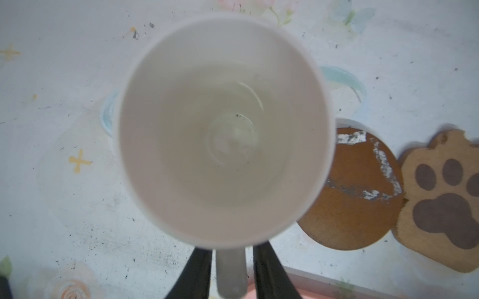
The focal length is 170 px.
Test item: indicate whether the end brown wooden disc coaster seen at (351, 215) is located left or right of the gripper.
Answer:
right
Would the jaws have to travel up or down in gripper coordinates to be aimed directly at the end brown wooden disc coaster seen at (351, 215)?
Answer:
down
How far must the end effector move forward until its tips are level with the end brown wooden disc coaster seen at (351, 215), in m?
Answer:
0.051
